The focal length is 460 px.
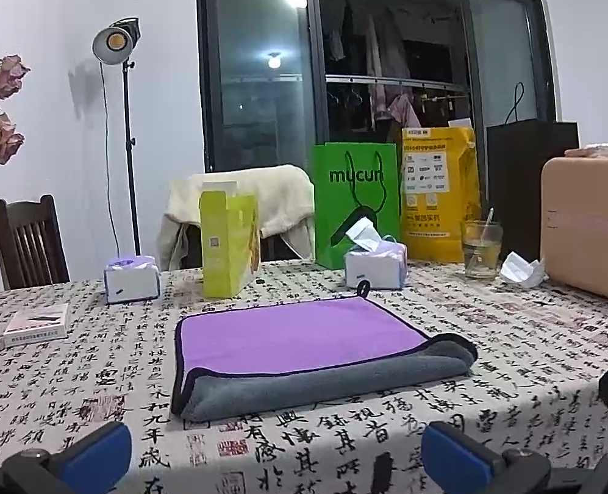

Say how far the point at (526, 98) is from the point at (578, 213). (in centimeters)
254.4 centimeters
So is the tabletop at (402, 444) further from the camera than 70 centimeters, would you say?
no
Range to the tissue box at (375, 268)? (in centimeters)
76.5 centimeters
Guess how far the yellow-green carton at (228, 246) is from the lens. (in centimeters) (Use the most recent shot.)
74.2 centimeters
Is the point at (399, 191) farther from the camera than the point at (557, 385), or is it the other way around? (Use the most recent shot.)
the point at (399, 191)
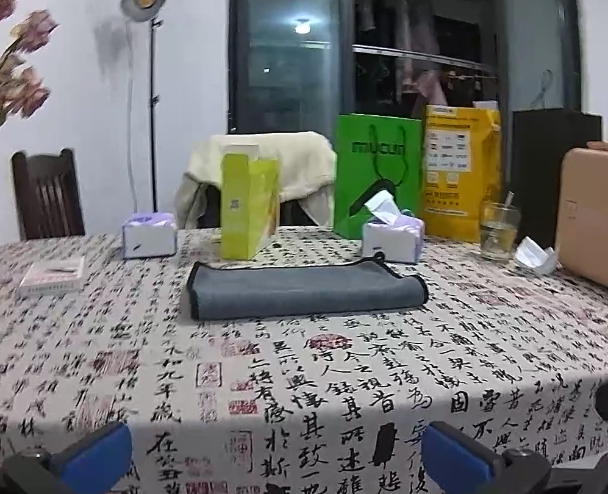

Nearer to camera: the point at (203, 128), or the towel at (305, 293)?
the towel at (305, 293)
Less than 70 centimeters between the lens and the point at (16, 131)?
no
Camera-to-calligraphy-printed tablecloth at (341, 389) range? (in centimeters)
36.0 centimeters
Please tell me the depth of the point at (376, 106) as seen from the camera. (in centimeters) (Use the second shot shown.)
341.9 centimeters
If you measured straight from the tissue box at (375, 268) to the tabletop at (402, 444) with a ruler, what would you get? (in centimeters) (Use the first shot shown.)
45.7 centimeters
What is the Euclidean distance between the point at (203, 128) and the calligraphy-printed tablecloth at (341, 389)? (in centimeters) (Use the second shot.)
203.4 centimeters
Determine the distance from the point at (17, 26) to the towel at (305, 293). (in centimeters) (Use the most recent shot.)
69.1 centimeters
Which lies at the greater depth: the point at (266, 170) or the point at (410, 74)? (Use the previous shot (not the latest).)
the point at (410, 74)
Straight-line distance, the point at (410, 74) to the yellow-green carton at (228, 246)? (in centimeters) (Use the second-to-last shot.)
335.7 centimeters
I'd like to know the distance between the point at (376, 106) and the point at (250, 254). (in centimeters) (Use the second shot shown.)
294.1 centimeters
